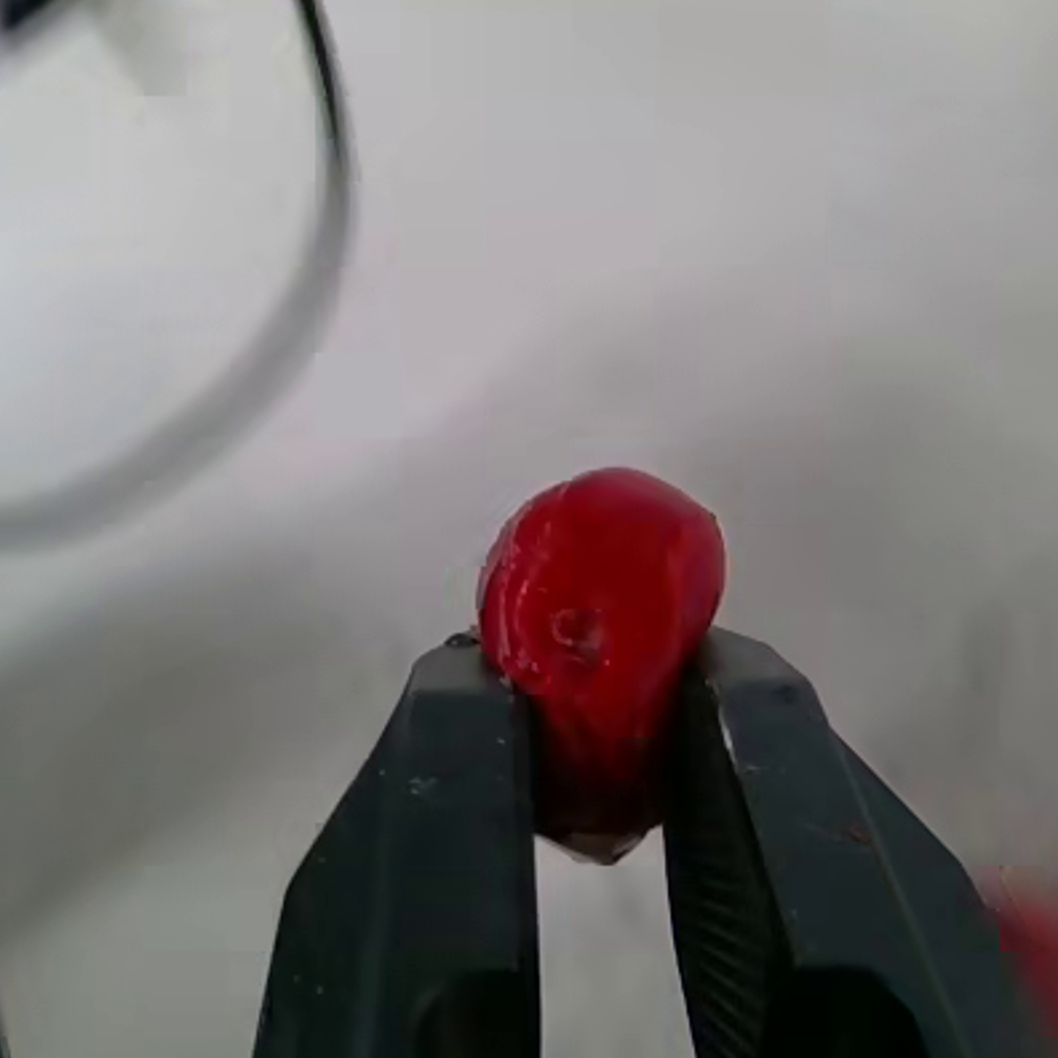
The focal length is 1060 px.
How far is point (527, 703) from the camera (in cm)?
7.8
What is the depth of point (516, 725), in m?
0.074
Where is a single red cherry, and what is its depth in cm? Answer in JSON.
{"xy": [597, 594], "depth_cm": 8.0}
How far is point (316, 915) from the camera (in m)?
0.063
